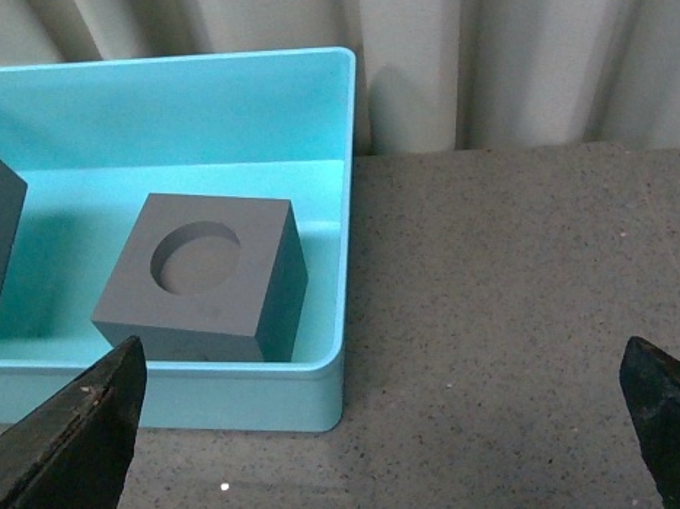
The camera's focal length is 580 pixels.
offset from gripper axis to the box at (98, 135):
19 centimeters to the left, 10 centimeters down
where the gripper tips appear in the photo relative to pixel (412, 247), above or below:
below
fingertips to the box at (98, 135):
42 centimeters
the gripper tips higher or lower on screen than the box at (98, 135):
lower
